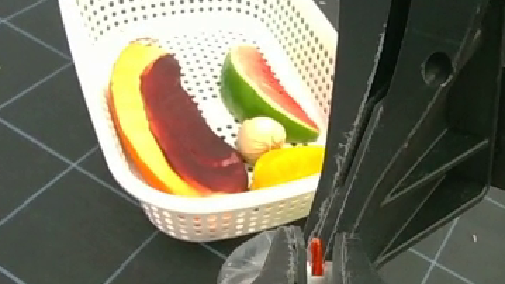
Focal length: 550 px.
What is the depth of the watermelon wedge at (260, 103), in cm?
57.0
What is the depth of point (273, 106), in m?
0.535
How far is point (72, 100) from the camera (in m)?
0.554
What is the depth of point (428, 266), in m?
0.496
